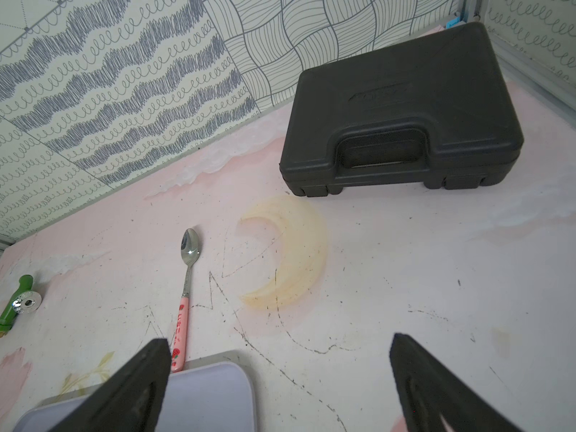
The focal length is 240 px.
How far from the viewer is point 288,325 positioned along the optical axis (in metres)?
0.270

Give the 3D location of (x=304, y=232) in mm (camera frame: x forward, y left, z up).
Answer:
(319, -21, -20)

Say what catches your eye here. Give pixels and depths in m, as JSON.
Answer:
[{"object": "pink-handled spoon", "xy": [186, 298], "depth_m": 0.325}]

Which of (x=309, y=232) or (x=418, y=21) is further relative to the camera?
(x=418, y=21)

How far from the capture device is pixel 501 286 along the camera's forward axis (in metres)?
0.223

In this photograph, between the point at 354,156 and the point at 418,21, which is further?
the point at 418,21

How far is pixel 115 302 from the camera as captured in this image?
0.381 m

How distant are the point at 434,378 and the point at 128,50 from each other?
53.4 centimetres

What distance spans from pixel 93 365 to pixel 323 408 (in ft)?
1.094

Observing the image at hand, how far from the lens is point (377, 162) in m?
0.301

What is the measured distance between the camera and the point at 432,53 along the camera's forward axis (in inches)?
11.58

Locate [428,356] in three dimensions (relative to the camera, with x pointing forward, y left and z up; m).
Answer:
(0.081, -0.045, -0.043)

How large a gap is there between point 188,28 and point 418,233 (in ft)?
1.451

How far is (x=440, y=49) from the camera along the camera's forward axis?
0.292 m

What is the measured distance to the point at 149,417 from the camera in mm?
82

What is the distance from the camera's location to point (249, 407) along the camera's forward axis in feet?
0.801

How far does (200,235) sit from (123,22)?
33.4cm

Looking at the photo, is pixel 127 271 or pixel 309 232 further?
pixel 127 271
